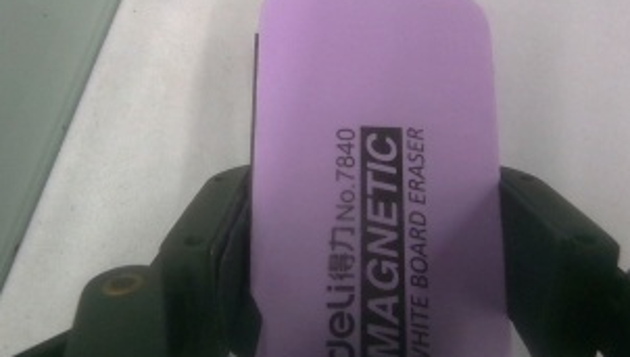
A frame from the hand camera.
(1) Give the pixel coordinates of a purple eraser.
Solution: column 374, row 203
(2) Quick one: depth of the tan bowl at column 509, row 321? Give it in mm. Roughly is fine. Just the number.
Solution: No tan bowl in this image
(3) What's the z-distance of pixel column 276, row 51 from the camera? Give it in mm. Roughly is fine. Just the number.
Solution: 80
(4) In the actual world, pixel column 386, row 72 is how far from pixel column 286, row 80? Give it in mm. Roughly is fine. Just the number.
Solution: 18
